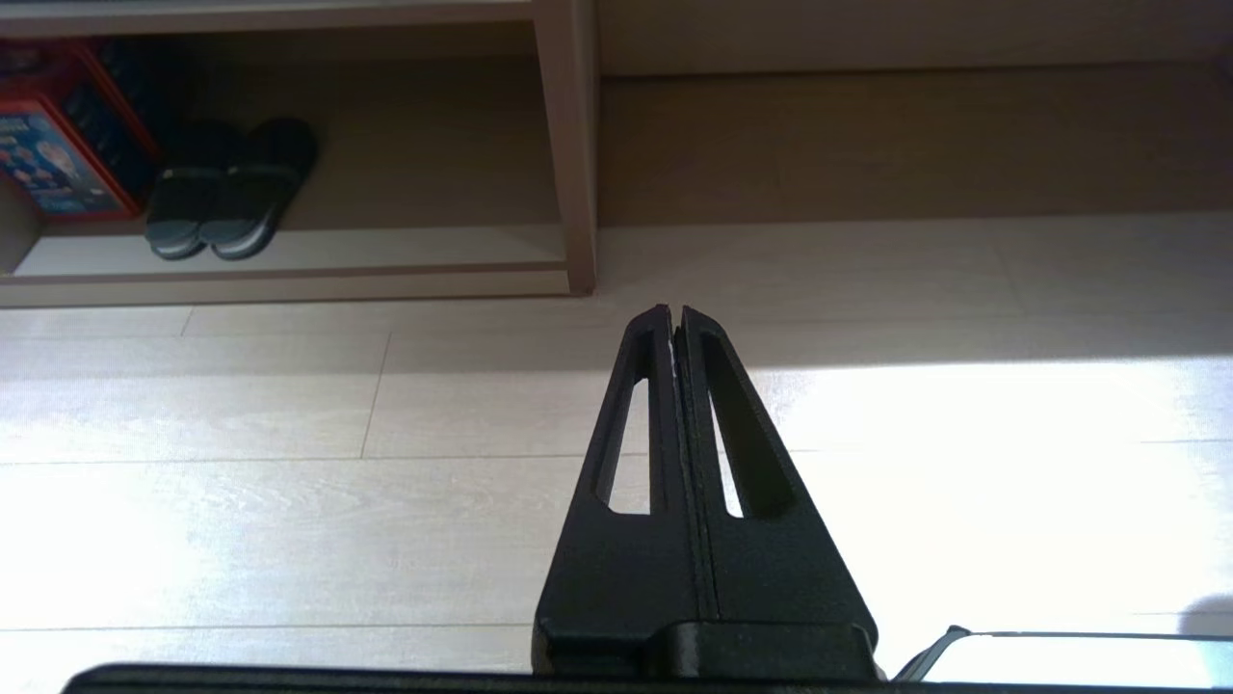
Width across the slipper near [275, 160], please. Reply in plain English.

Somewhere near 10.7 cm.

